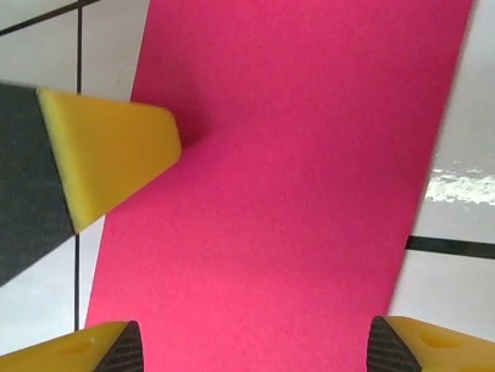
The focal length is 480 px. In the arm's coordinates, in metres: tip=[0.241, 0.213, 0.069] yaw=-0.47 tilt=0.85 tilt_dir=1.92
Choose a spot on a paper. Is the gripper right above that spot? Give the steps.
Paper: at (317, 114)
Where the gripper would land: (385, 295)
Gap right in the picture ≈ -0.019 m
Gap up in the picture ≈ 0.055 m
Picture right, in the arm's axes = (cos(yaw), sin(yaw)) = (cos(-0.47), sin(-0.47)) = (0.892, -0.453)
Picture up, in the arm's axes = (-sin(yaw), cos(yaw)) = (0.453, 0.892)
Move = gap right * picture right + gap up * picture up = -0.019 * (0.892, -0.453) + 0.055 * (0.453, 0.892) = (0.008, 0.058) m
Goal = tip + move = (0.241, 0.213) + (0.008, 0.058) = (0.249, 0.271) m
Length of the move = sqrt(0.008^2 + 0.058^2) = 0.059 m
Lined up (within 0.02 m)? 0.059 >= 0.02, so no
